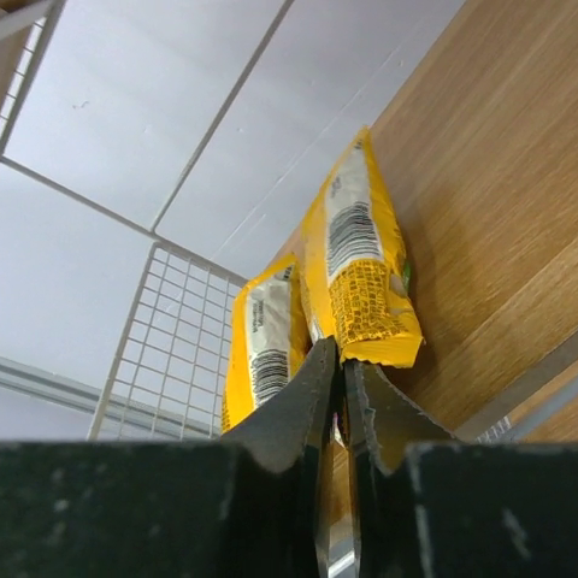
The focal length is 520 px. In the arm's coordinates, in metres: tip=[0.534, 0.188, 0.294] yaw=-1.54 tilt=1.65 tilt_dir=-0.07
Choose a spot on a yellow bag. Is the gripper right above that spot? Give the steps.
Yellow bag: pixel (360, 312)
Going straight down, the gripper lands at: (405, 381)
Offset right in the image: about 0.014 m (measured parallel to the ground, though from here the point appears left of the landing spot)
Offset up in the image: about 0.003 m
Image right, in the arm's axes = (cos(yaw), sin(yaw)) = (cos(-1.54), sin(-1.54)) = (0.031, -1.000)
Image up, in the arm's axes = (-sin(yaw), cos(yaw)) = (1.000, 0.031)
Move = offset right * image right + offset up * image up = 0.014 * (0.031, -1.000) + 0.003 * (1.000, 0.031) = (0.003, -0.014) m
New position = tip + move = (0.534, 0.188) + (0.003, -0.014) = (0.537, 0.174) m
Distance to move = sqrt(0.003^2 + (-0.014)^2) = 0.014 m
Lined up (within 0.02 m)? 0.014 < 0.02, so yes
